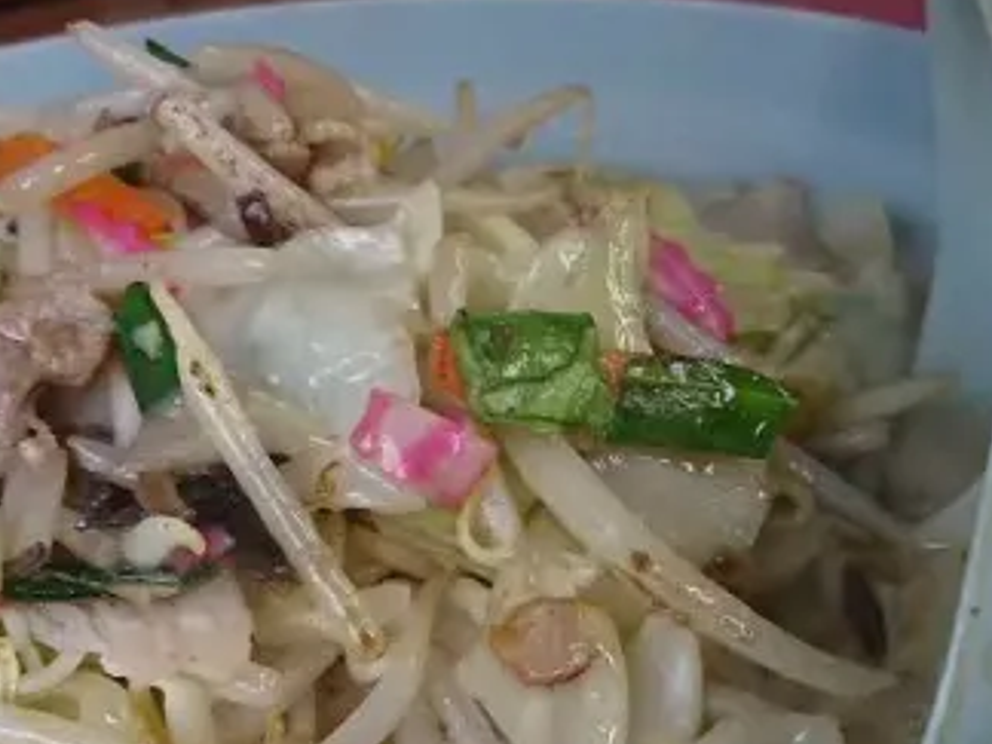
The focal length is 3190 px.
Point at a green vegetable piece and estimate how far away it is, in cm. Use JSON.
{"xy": [699, 408], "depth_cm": 34.6}
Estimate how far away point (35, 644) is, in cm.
34.2
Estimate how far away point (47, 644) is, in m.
0.342
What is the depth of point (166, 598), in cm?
34.1
